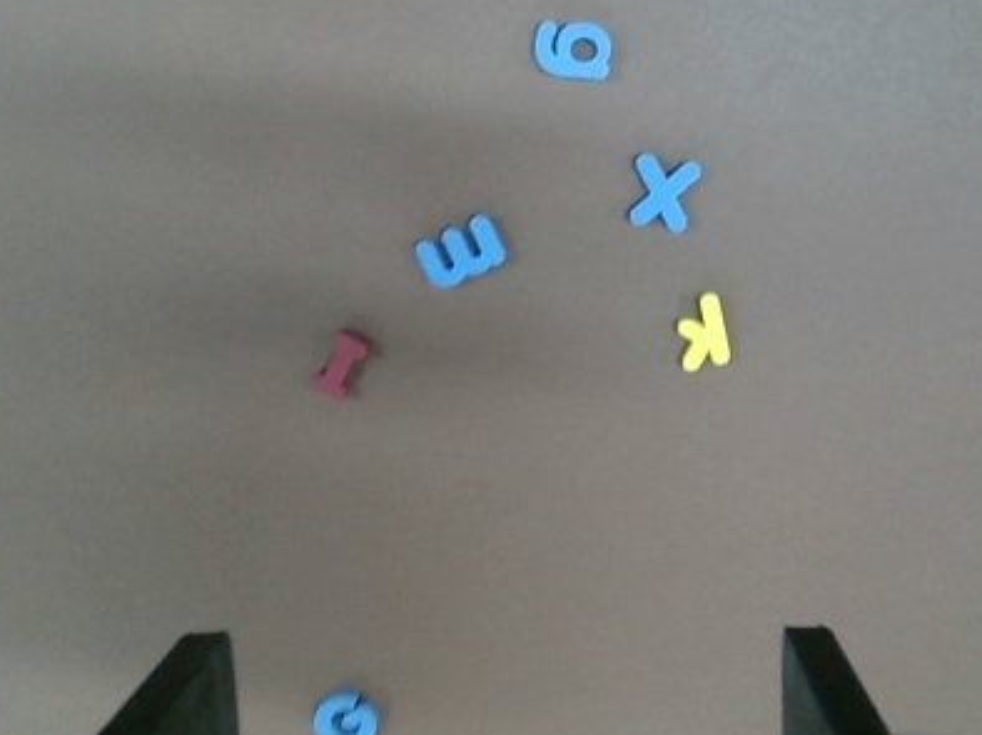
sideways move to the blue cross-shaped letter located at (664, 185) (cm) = right by 5.3
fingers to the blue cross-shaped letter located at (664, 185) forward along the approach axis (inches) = 10.7
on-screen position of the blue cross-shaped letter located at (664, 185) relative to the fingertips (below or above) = above
